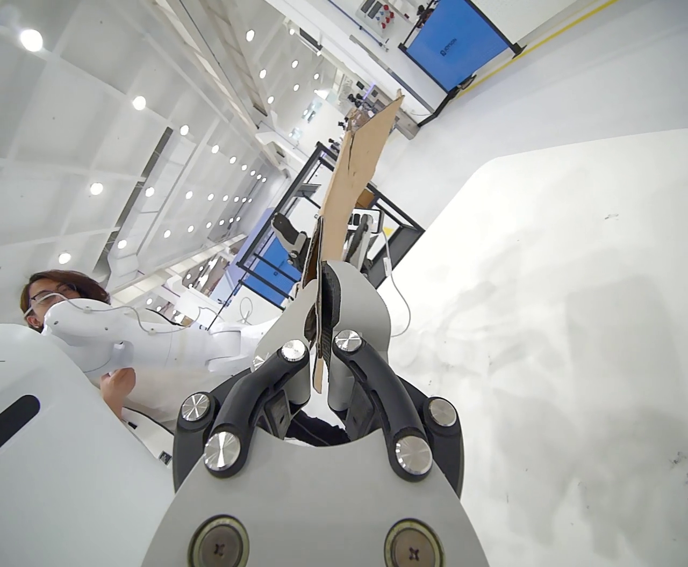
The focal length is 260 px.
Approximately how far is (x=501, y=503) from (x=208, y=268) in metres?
5.802

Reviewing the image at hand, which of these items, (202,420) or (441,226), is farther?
(441,226)

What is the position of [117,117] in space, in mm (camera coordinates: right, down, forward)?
(-2722, -2046, 3203)

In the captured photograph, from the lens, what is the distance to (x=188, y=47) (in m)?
3.427

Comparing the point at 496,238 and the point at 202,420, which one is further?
the point at 496,238

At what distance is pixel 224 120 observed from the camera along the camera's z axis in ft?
15.776

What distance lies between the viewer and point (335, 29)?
2.984m

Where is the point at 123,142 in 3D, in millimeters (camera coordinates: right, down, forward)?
(-2822, -1844, 3457)

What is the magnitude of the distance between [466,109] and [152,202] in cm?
496.2

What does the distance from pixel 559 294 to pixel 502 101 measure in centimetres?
274.7

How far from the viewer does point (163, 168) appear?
4265 mm

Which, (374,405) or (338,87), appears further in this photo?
(338,87)

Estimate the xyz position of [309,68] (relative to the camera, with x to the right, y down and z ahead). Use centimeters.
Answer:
(-34.8, -390.0, 471.0)

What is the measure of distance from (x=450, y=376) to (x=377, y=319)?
1.024ft

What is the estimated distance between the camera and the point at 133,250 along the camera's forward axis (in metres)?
4.651

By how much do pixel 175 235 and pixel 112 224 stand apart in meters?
1.334

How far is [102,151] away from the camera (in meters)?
3.279

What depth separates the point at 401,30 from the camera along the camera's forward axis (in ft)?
10.073

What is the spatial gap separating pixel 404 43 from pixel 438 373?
13.880 ft

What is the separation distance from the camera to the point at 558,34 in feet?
6.043

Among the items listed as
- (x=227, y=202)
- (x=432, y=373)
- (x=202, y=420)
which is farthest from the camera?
(x=227, y=202)

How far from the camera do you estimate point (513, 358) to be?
0.284m

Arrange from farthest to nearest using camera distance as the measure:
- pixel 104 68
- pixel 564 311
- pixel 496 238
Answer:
pixel 104 68 → pixel 496 238 → pixel 564 311
